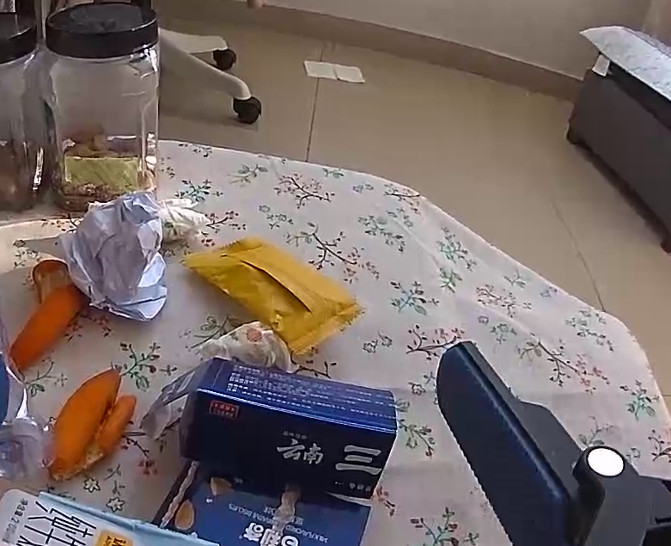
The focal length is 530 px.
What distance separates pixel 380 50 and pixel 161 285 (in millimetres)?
1567

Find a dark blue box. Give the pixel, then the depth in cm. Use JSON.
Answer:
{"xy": [295, 428], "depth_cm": 25.5}

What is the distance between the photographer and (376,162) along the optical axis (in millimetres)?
1114

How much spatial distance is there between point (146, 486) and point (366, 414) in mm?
124

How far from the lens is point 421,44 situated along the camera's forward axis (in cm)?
168.8

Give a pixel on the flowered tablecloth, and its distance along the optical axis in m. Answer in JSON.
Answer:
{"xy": [492, 325], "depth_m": 0.418}

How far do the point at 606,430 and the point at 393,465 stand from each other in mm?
169

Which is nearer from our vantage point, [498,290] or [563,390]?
[563,390]

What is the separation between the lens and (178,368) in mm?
324

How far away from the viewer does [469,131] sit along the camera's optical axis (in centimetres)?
134.1

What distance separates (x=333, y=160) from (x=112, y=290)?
817 mm

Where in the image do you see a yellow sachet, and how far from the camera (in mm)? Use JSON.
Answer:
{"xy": [277, 295], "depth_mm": 347}

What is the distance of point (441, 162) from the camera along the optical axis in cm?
117.9

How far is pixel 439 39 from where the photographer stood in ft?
5.513

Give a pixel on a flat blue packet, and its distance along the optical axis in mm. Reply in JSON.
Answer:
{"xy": [277, 531], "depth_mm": 244}

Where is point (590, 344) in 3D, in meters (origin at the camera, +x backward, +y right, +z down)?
(-0.418, 0.222, 0.066)

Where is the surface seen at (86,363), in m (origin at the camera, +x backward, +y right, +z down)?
(-0.308, -0.155, 0.061)

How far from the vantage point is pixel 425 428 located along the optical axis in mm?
330

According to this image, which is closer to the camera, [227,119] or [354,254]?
[354,254]

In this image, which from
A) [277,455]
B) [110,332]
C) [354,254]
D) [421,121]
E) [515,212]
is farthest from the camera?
[421,121]

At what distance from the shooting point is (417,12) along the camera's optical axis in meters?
1.639
